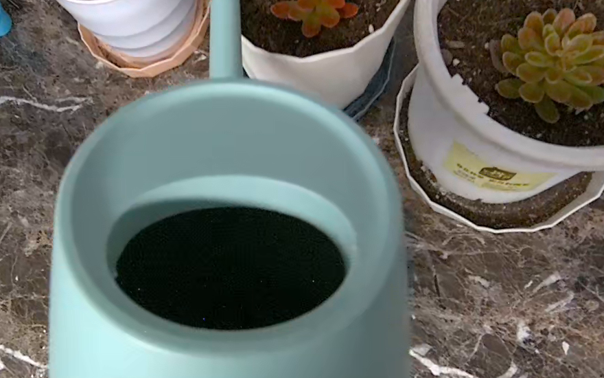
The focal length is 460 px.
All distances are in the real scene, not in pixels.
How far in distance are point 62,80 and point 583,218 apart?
48.0cm

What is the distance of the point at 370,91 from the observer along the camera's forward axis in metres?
0.422

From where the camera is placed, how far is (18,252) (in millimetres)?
406

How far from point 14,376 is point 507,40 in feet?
1.524

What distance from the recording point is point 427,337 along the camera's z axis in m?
0.379

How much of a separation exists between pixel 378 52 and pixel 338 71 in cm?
3.0

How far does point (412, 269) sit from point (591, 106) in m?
0.153

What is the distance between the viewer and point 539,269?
1.286 feet

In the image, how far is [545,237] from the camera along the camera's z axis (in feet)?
1.308

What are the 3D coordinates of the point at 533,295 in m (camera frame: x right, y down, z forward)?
(0.176, 0.080, 0.387)

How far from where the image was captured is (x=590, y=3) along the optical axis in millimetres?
345

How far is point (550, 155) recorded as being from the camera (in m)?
0.267

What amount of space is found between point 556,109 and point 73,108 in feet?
1.322

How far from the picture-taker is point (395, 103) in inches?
16.87

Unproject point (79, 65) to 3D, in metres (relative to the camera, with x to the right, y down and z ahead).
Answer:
(-0.227, -0.116, 0.457)

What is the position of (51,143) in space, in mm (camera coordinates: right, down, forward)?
(-251, -42, 435)

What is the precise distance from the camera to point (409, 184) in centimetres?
41.1

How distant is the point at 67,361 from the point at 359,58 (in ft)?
0.908
